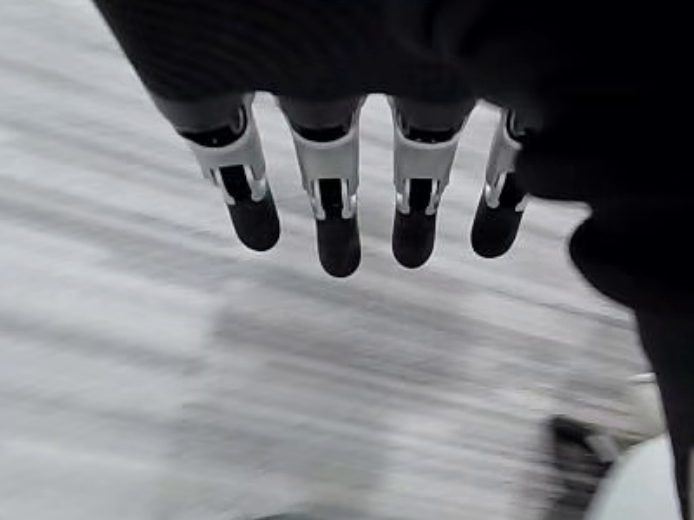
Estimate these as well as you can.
Estimate how far from the lens the point at (497, 482) is. Answer in cm. Format: JSON Answer: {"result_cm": 54.6}
Estimate how far from the lens the point at (304, 318) is. Answer in cm. Format: JSON Answer: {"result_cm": 56.0}
Estimate how far from the lens the point at (408, 300) is. Answer in cm. Format: JSON Answer: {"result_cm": 59.0}
Estimate how far from the lens the point at (384, 451) is. Answer in cm. Format: JSON Answer: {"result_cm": 53.3}
Estimate how far from the lens the point at (571, 344) is. Answer in cm. Format: JSON Answer: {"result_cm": 61.6}
Estimate how far from the lens the point at (295, 108) is. Answer in cm. Format: JSON Answer: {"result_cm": 12.1}
